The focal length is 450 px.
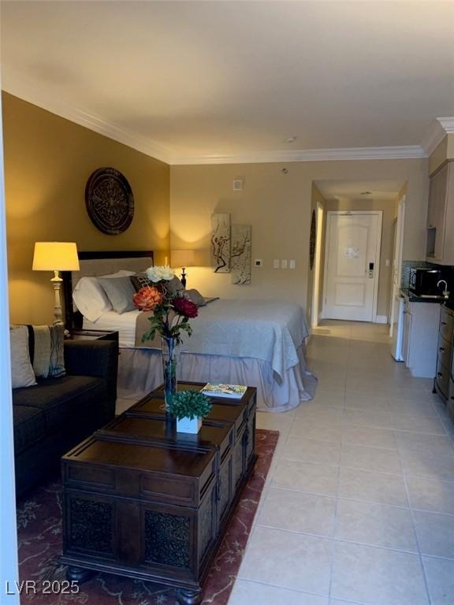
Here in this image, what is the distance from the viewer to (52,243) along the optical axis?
346cm

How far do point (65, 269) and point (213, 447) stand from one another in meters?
2.18

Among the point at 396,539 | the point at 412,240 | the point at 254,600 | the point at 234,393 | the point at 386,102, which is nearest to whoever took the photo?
the point at 254,600

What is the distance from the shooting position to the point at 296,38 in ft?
8.73

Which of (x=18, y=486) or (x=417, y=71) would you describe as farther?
(x=417, y=71)

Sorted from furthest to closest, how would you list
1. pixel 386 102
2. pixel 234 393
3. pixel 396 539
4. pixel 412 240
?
pixel 412 240
pixel 386 102
pixel 234 393
pixel 396 539

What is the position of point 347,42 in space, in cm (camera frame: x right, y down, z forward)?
(73, -158, 271)

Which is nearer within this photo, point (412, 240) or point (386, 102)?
point (386, 102)

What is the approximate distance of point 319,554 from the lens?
6.84 ft

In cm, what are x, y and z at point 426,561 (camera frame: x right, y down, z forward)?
(91, 119, 206)

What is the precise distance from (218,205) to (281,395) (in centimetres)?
328

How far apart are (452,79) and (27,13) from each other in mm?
2879

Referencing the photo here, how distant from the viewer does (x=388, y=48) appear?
2789 millimetres

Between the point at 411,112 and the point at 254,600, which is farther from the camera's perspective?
the point at 411,112

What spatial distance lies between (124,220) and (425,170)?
372 centimetres

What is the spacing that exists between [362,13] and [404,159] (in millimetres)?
3551

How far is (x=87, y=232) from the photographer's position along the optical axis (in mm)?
4426

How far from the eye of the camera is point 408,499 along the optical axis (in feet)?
8.34

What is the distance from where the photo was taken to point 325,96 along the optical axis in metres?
3.68

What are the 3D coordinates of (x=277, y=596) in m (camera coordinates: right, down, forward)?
(0.20, 1.20, 1.83)

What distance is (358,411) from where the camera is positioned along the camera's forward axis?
388 centimetres

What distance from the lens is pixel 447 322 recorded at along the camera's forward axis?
388 centimetres

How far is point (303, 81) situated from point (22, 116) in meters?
2.18
